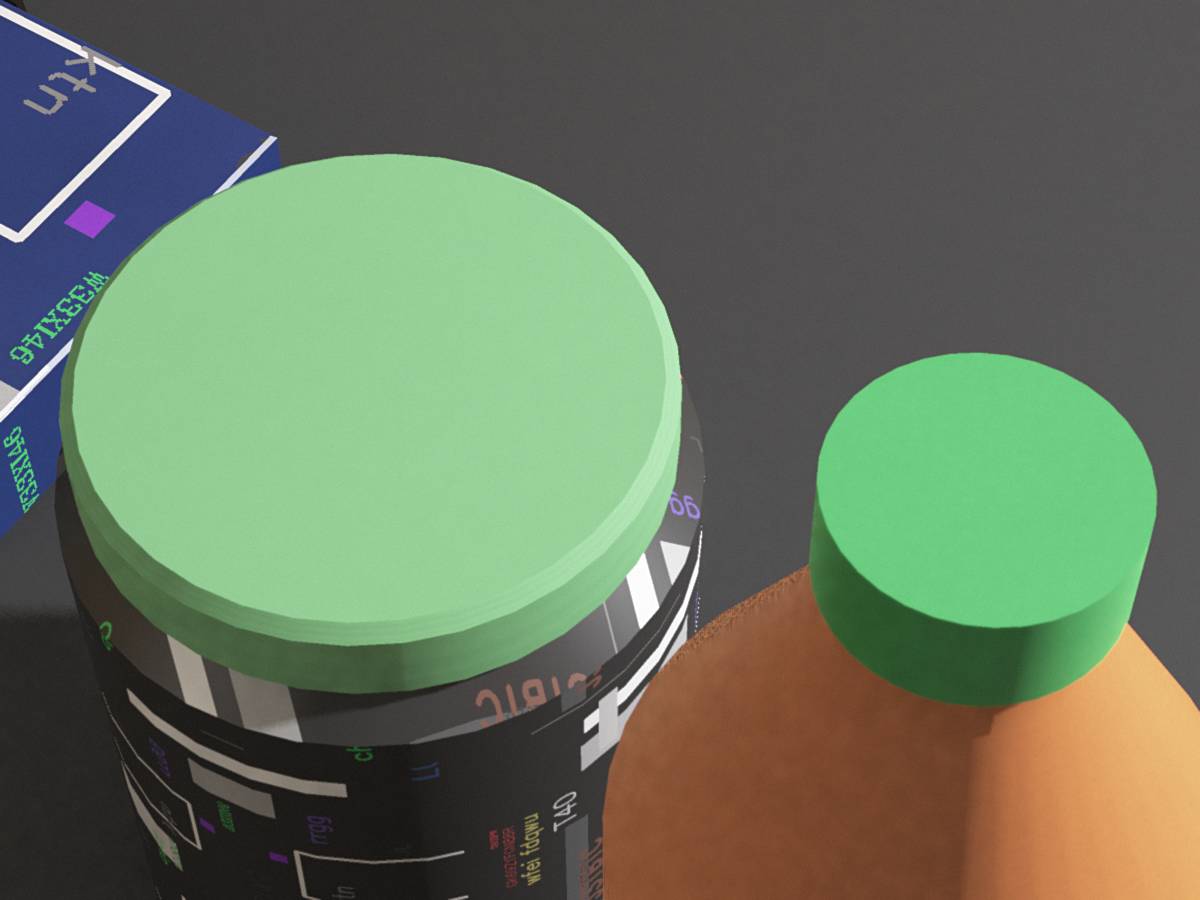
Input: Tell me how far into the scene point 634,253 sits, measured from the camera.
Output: ~53.4 centimeters
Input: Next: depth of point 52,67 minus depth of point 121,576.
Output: ~17.2 centimeters
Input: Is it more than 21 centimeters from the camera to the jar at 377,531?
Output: yes
